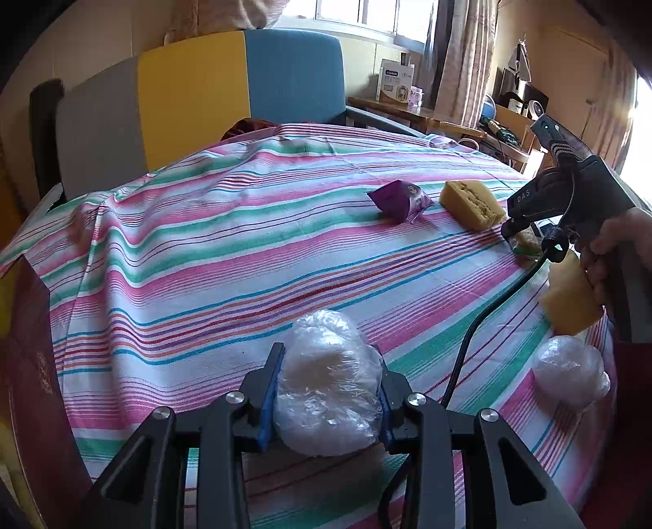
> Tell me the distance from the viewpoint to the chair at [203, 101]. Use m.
Estimated at 0.571m.
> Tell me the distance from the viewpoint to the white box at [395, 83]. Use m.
Estimated at 0.841m.
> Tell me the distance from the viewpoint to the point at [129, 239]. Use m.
Estimated at 0.190m.
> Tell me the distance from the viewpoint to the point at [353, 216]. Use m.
Estimated at 0.227m.
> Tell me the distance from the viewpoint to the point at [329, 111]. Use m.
Estimated at 0.771m.
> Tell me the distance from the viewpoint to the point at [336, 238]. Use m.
Estimated at 0.200m.
